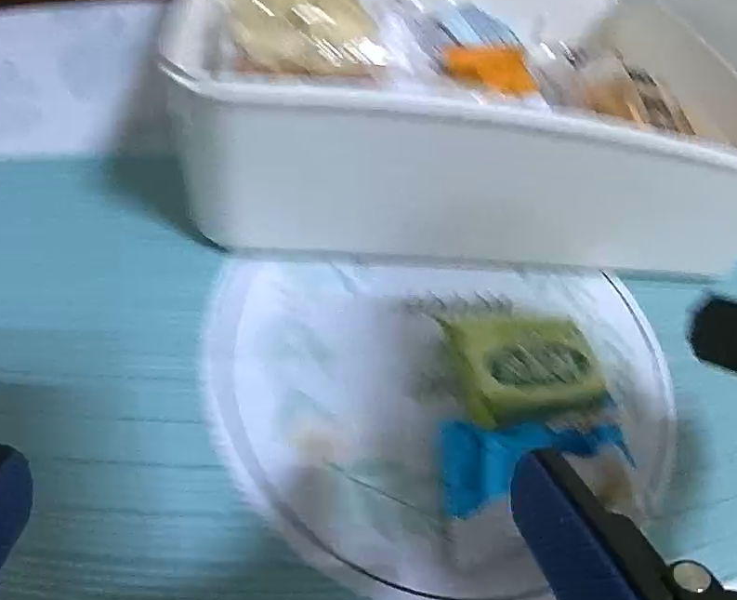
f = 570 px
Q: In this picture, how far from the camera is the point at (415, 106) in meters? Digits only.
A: 0.171
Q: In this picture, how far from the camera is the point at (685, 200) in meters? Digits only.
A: 0.220
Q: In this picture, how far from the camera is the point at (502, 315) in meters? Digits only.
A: 0.236
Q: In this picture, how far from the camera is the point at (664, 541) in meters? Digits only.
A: 0.186
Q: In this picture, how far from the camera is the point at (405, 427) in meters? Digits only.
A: 0.194
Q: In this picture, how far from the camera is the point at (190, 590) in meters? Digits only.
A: 0.148
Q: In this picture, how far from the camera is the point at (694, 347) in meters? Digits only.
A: 0.140
